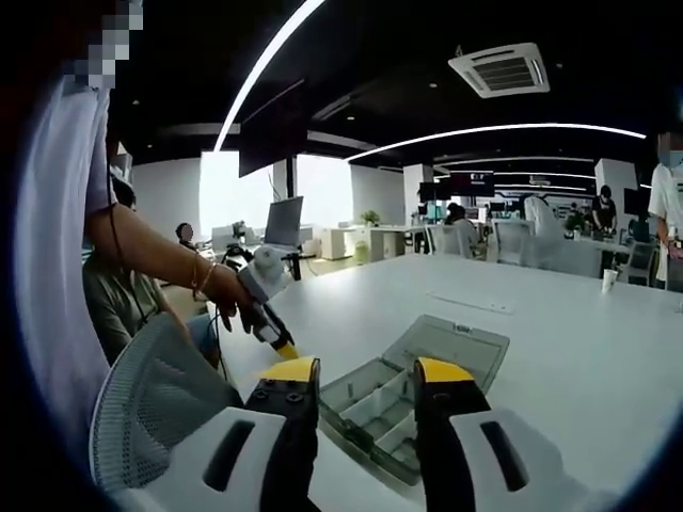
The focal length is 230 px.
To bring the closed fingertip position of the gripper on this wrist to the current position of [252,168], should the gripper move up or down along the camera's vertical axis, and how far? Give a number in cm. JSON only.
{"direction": "up", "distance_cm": 53.1}

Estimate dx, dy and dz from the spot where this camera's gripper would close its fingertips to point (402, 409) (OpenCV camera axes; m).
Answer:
(0.048, 0.144, 0.122)

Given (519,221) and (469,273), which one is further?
(519,221)

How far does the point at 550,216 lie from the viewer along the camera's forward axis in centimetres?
159.4

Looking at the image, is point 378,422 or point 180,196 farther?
point 180,196

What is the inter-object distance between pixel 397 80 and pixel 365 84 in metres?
0.473

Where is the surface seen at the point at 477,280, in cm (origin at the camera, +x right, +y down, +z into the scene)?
(46.8, 7.7, 79.8)

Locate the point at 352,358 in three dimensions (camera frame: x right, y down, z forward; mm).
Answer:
(-10, 178, 380)

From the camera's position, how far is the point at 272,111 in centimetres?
83.1

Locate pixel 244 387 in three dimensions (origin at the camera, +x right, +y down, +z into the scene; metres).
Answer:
(-0.182, 0.204, 0.285)

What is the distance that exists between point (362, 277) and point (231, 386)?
690 mm

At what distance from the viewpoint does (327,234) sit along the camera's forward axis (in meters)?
5.026

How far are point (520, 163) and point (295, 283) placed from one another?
6176 mm

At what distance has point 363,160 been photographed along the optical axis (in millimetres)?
5614

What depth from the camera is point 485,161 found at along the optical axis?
4.829m

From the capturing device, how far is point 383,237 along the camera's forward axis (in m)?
4.626

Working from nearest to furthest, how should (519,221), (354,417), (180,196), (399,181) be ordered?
(354,417), (519,221), (180,196), (399,181)

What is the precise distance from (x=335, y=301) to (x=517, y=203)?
19.124ft

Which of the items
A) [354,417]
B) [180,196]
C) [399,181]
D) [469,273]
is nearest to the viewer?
[354,417]

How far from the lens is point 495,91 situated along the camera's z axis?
1.712m

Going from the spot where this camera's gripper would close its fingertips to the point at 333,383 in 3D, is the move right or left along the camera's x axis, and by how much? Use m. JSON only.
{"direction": "left", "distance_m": 0.043}

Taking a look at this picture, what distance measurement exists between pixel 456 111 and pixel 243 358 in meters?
4.149

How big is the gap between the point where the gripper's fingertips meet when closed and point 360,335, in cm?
35.4

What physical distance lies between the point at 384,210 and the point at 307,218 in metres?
2.216

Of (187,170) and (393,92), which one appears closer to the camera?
(393,92)

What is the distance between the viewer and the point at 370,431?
216 mm

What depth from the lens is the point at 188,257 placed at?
25.2cm
